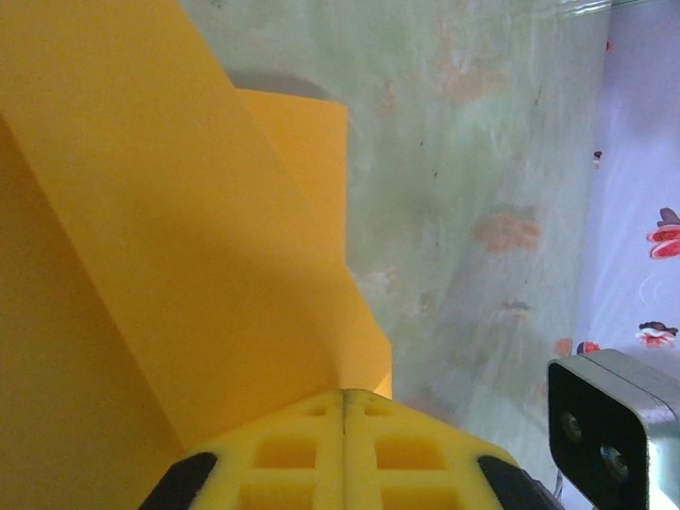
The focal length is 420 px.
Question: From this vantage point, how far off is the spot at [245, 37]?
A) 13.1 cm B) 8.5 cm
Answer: B)

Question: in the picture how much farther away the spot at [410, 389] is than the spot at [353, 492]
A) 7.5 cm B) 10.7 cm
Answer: B)

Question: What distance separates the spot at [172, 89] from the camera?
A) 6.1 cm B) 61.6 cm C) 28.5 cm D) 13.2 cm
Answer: A)

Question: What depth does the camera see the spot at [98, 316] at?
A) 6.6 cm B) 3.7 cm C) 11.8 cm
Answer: A)

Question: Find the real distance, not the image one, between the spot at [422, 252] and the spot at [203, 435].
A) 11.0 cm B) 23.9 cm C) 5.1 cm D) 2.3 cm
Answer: A)

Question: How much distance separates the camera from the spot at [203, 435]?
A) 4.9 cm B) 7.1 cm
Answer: B)

